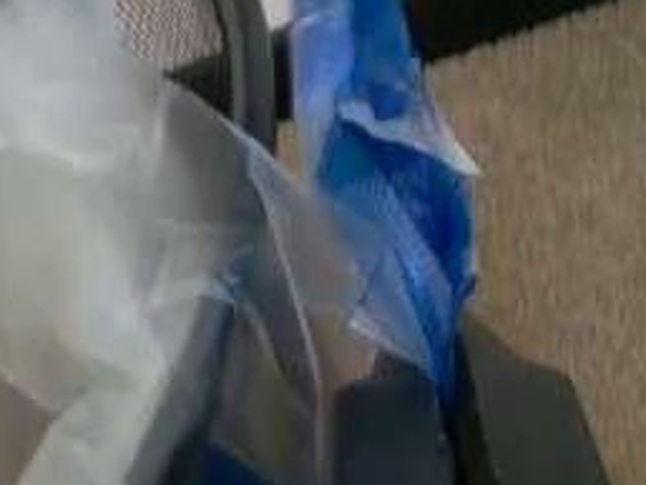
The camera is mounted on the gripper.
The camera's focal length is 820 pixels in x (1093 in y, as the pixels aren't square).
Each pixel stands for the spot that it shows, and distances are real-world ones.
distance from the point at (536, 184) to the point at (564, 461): 388 millimeters.
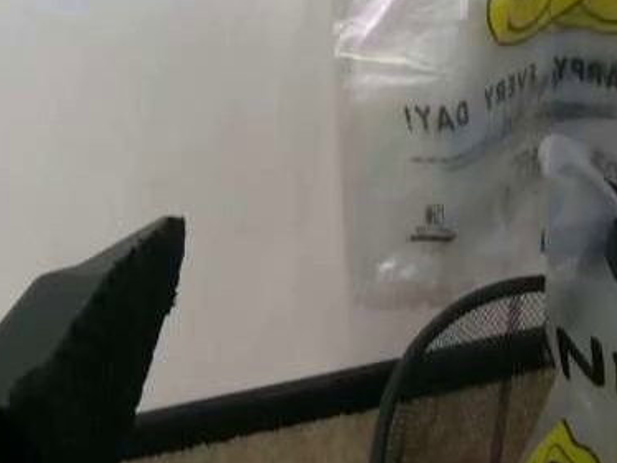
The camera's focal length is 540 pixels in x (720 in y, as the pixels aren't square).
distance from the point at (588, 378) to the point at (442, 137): 161 millimeters.
